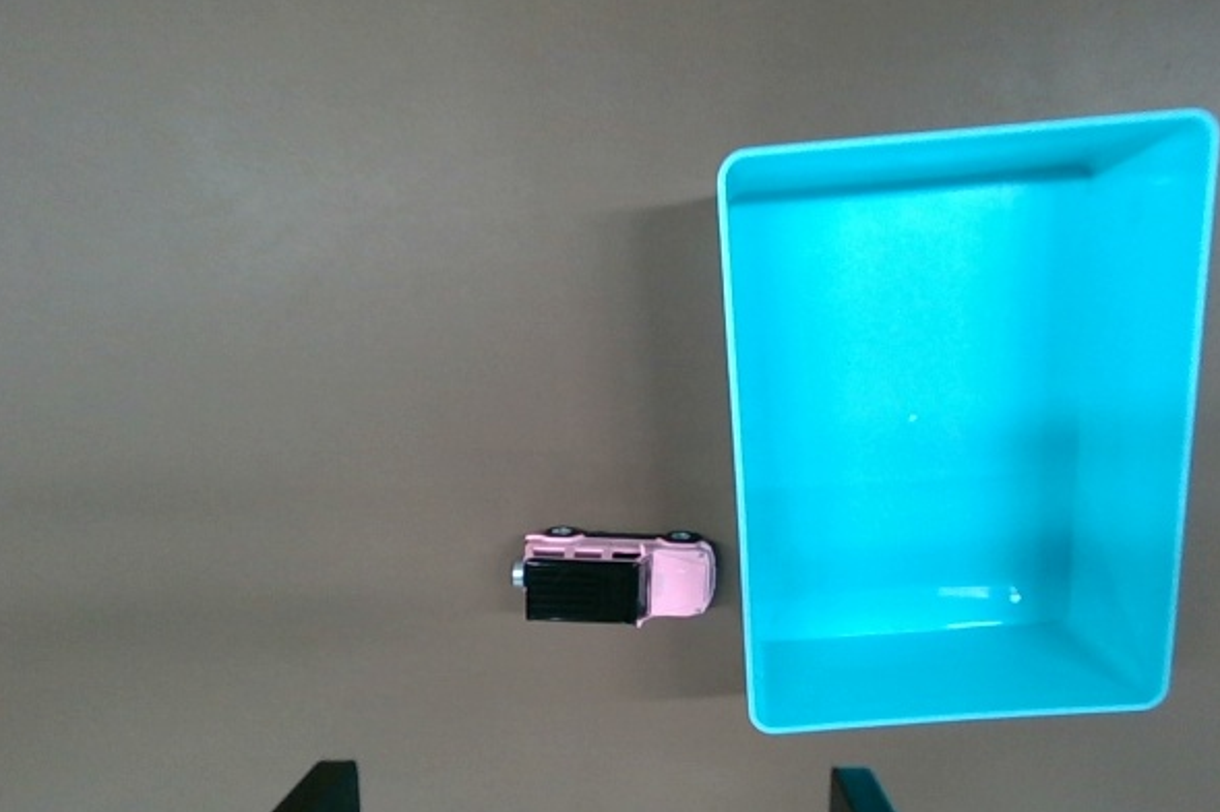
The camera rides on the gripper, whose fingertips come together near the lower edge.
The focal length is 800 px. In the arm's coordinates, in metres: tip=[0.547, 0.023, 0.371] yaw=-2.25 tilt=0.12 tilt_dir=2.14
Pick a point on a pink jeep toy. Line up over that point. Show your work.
Pink jeep toy: pixel (577, 575)
Going straight down, the gripper lands at: (654, 449)
Error right in the image ≈ -0.047 m
Error up in the image ≈ -0.072 m
Image right, in the arm's axes = (cos(yaw), sin(yaw)) = (cos(-2.25), sin(-2.25)) = (-0.628, -0.778)
Image up, in the arm's axes = (-sin(yaw), cos(yaw)) = (0.778, -0.628)
Move = error right · image right + error up · image up = -0.047 · (-0.628, -0.778) + (-0.072) · (0.778, -0.628) = (-0.026, 0.082) m
Target = tip + move = (0.547, 0.023) + (-0.026, 0.082) = (0.521, 0.105) m
Distance to move = √((-0.026)² + 0.082²) = 0.086 m
Lined up before the move (within 0.02 m)? 0.086 ≥ 0.02, so no
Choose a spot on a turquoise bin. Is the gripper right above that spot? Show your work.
Turquoise bin: pixel (964, 306)
Going straight down, the gripper lands at: (654, 449)
Error right in the image ≈ 0.194 m
Error up in the image ≈ 0.091 m
Image right, in the arm's axes = (cos(yaw), sin(yaw)) = (cos(-2.25), sin(-2.25)) = (-0.628, -0.778)
Image up, in the arm's axes = (-sin(yaw), cos(yaw)) = (0.778, -0.628)
Move = error right · image right + error up · image up = 0.194 · (-0.628, -0.778) + 0.091 · (0.778, -0.628) = (-0.051, -0.208) m
Target = tip + move = (0.547, 0.023) + (-0.051, -0.208) = (0.496, -0.185) m
Distance to move = √((-0.051)² + (-0.208)²) = 0.214 m
Lined up (within 0.02 m)? 0.214 ≥ 0.02, so no
